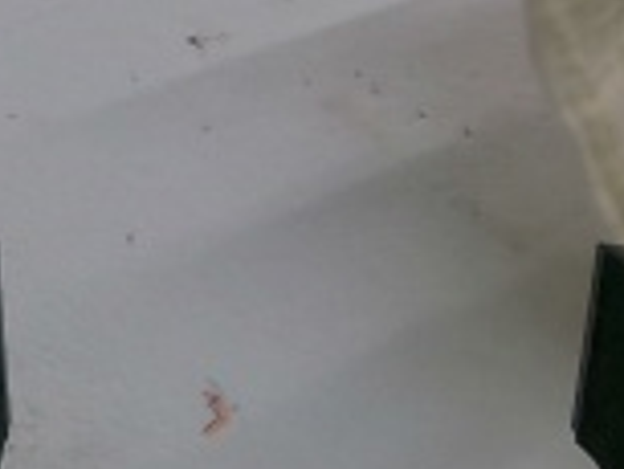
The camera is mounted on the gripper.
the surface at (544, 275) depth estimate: 0.224 meters
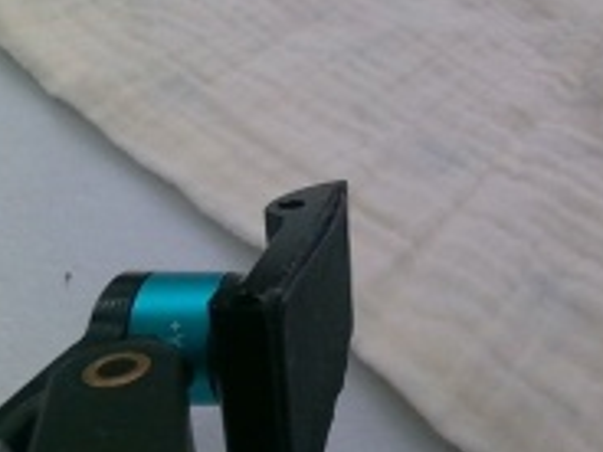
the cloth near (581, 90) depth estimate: 0.204 meters
